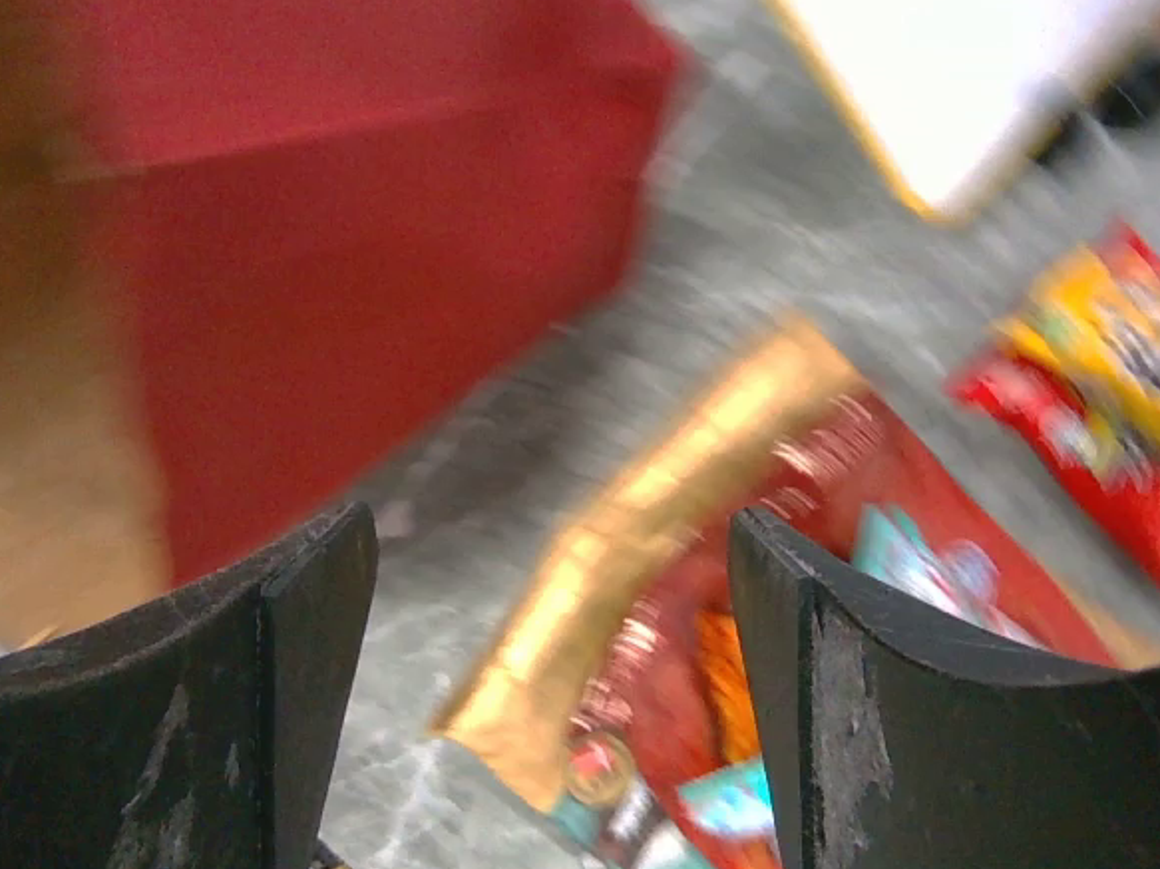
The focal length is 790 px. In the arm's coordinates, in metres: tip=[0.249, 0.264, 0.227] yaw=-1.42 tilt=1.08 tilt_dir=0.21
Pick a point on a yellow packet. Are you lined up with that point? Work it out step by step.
Yellow packet: pixel (1113, 321)
Spot straight below the gripper: (617, 547)
Error right in the picture ≈ 0.204 m
Error up in the picture ≈ 0.094 m
Picture right, in the arm's axes = (cos(yaw), sin(yaw)) = (cos(-1.42), sin(-1.42)) = (0.150, -0.989)
Picture up, in the arm's axes = (-sin(yaw), cos(yaw)) = (0.989, 0.150)
Move = error right × picture right + error up × picture up = 0.204 × (0.150, -0.989) + 0.094 × (0.989, 0.150) = (0.124, -0.188) m
Goal = tip + move = (0.249, 0.264) + (0.124, -0.188) = (0.373, 0.076) m
Distance to move = √(0.124² + (-0.188)²) = 0.225 m
Lined up (within 0.02 m)? 0.225 ≥ 0.02, so no
